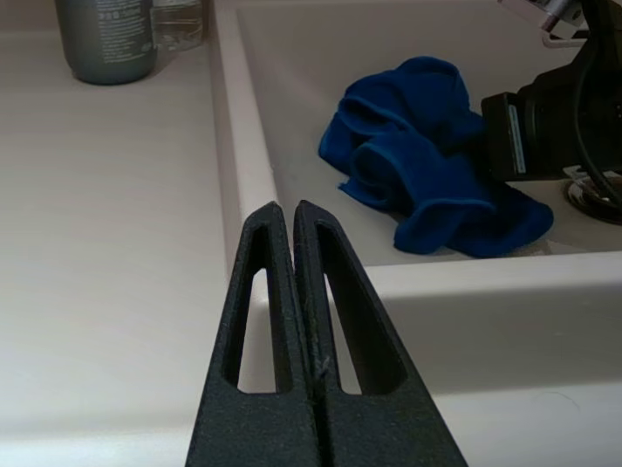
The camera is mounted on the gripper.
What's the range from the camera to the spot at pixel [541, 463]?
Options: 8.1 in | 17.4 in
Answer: 8.1 in
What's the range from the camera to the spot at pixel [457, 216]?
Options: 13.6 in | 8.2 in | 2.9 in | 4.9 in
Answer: 13.6 in
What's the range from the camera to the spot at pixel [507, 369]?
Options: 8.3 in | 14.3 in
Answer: 8.3 in
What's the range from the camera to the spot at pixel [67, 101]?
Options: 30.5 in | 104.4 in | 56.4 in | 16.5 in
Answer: 16.5 in
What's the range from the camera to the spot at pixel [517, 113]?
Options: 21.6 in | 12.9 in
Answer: 12.9 in
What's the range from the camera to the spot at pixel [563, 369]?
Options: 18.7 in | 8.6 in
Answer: 8.6 in
